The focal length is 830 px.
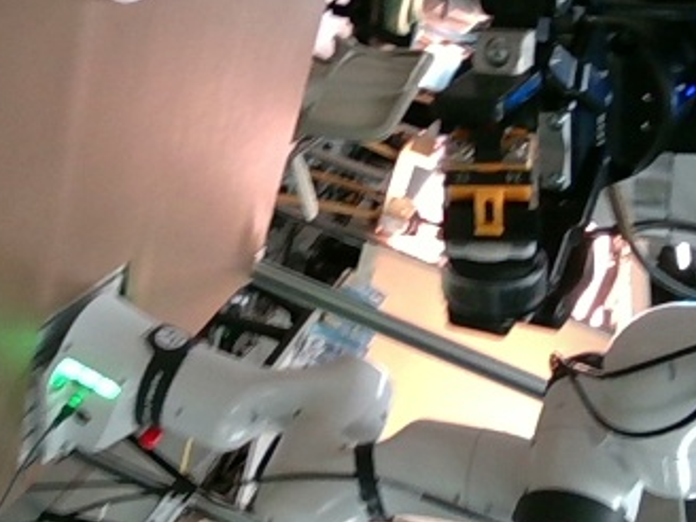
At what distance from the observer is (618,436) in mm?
680

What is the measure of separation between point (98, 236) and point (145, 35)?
0.23 m

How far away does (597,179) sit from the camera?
1.137ft

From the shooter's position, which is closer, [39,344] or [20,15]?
[20,15]

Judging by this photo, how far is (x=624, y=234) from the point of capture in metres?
0.39

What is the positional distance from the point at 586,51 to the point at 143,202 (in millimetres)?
771

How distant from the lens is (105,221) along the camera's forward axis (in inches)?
37.07

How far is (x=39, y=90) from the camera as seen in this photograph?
2.371ft

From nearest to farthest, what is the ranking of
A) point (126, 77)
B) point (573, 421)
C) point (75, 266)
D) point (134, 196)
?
point (573, 421)
point (126, 77)
point (75, 266)
point (134, 196)

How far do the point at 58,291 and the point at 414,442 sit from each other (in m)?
0.42

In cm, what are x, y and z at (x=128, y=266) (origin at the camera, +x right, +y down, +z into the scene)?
(-27.9, 0.6, 104.7)

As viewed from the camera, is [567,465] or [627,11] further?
[567,465]

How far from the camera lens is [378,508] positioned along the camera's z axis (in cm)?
83.9

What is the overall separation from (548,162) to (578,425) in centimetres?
42.9

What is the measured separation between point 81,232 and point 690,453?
2.095 ft

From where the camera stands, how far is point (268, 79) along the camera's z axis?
1.28m

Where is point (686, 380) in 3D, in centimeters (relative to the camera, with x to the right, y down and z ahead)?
(26.1, 9.2, 63.6)

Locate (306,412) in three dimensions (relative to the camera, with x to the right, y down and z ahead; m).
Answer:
(-0.046, 0.169, 0.926)

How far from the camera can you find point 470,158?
32.0cm

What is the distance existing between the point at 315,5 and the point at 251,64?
0.24m

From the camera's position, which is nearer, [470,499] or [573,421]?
[573,421]

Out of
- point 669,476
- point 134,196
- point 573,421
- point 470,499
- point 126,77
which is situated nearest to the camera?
point 669,476

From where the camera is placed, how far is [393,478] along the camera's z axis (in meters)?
0.82
